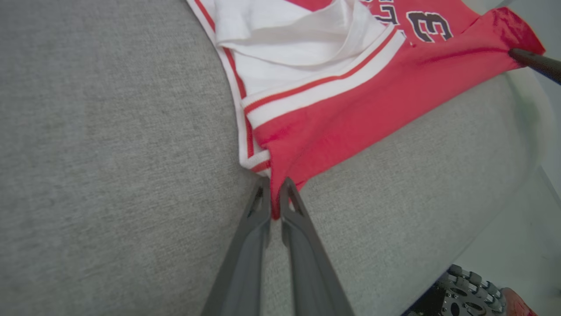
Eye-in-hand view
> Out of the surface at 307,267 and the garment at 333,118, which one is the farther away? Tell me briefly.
The garment at 333,118.
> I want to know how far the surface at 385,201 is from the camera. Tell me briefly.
Roughly 148 mm from the viewpoint.
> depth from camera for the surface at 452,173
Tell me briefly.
About 184 mm.
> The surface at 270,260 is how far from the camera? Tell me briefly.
Roughly 111 mm.
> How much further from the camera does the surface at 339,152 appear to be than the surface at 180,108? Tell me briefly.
The surface at 339,152 is farther by 29 mm.
